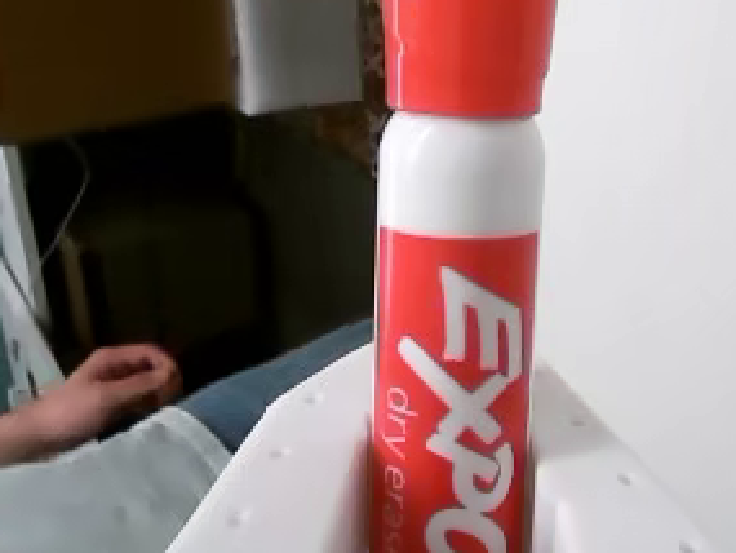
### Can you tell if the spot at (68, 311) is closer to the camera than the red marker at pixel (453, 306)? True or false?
False

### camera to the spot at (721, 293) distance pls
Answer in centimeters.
33.7 cm

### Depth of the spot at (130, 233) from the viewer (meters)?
2.721 m

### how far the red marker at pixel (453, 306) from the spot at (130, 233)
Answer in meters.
2.716 m

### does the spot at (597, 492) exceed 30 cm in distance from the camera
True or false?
False

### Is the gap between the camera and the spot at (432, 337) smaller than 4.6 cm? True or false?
False

